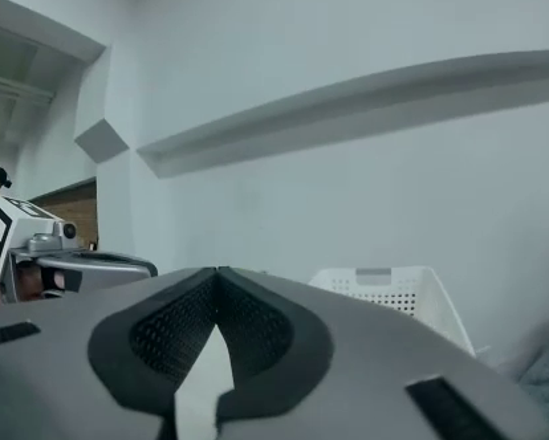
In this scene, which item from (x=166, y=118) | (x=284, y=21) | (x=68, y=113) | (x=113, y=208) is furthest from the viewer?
(x=68, y=113)

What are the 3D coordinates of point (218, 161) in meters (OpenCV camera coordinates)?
(-0.268, -0.283, 0.919)

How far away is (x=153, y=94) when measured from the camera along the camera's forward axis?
79.9 cm

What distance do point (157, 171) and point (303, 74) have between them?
35.77 inches

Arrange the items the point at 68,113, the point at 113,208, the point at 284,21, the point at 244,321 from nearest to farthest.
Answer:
the point at 244,321
the point at 284,21
the point at 113,208
the point at 68,113

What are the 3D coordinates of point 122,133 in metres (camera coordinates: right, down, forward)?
(-0.773, -0.426, 0.776)

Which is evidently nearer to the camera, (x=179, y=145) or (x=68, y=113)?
(x=179, y=145)

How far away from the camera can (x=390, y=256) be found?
0.77 metres

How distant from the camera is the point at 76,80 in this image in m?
1.19

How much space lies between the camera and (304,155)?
0.82m

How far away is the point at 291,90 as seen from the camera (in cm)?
64.2

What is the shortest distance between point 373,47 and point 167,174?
1145 millimetres

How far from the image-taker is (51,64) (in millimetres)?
1130

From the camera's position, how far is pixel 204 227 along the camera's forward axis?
3.188ft

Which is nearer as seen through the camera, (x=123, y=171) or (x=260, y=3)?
(x=260, y=3)

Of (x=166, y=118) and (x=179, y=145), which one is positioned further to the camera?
(x=179, y=145)

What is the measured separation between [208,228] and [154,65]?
987 millimetres

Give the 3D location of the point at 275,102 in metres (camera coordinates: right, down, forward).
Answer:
(0.019, -0.429, 0.672)

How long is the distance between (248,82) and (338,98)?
1.181ft

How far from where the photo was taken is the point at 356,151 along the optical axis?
30.28 inches

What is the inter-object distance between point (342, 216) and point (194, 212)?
695mm

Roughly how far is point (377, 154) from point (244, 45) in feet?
2.35

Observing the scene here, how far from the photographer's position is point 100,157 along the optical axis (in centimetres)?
88.1
